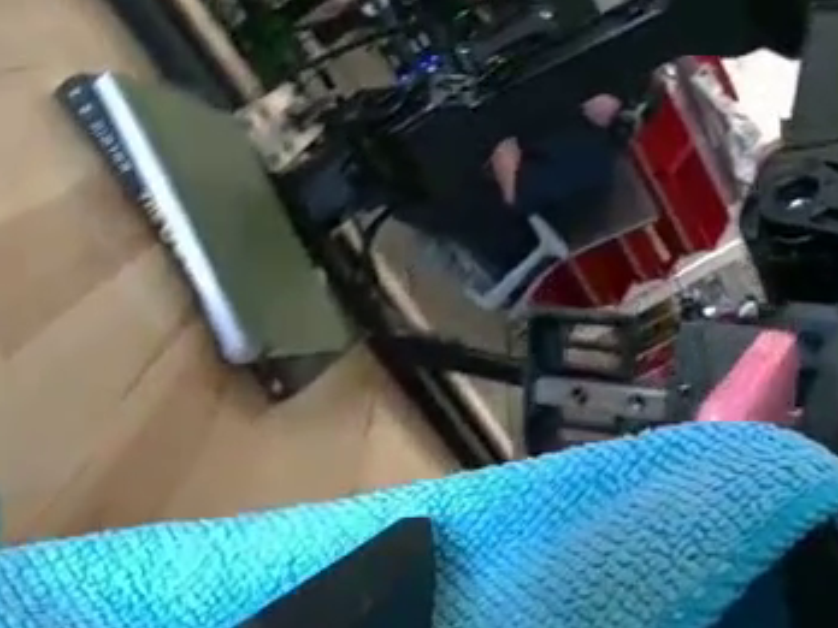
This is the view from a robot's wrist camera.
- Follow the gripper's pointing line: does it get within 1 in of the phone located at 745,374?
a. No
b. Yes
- a
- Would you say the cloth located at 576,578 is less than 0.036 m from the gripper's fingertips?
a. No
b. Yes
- b
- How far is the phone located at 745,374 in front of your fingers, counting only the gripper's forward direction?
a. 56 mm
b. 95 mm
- b
